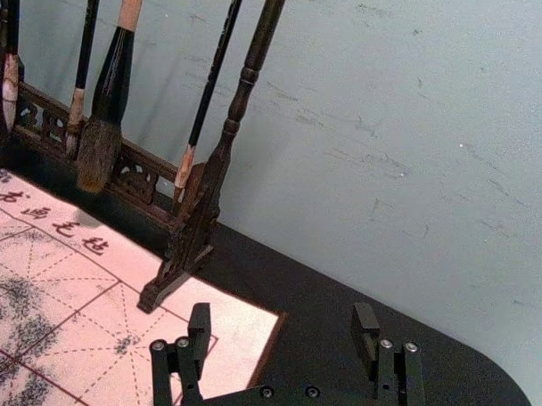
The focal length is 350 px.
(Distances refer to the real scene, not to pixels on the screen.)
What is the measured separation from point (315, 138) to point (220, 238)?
0.16 meters

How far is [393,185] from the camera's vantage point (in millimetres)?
381

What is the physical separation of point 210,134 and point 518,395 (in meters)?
0.43

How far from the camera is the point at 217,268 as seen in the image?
36.9cm

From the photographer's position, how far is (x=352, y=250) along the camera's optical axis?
417 millimetres

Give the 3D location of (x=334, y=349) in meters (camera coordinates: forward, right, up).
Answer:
(0.325, 0.059, -0.136)

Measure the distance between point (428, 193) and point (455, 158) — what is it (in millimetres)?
45

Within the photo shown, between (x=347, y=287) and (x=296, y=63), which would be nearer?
(x=296, y=63)

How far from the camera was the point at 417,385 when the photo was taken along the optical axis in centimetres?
12.0

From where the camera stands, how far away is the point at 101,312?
270 millimetres

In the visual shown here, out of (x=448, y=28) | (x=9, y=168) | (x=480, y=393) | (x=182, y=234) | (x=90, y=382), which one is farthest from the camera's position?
(x=9, y=168)

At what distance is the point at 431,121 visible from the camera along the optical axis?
0.35 meters

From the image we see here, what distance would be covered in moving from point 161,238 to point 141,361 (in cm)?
14.9

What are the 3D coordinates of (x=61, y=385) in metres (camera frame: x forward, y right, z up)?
(0.215, -0.131, -0.115)

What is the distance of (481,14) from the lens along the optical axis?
0.31 metres

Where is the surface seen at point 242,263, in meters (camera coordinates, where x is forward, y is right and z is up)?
(0.391, -0.032, -0.068)

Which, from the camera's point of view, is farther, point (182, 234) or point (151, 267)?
point (151, 267)

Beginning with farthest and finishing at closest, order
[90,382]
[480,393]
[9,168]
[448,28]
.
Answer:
[9,168], [480,393], [448,28], [90,382]

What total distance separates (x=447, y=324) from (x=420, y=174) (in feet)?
0.61

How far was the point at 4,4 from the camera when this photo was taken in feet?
0.98

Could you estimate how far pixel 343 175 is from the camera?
1.288 feet

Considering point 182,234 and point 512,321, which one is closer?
point 182,234

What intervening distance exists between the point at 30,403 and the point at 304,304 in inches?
9.51
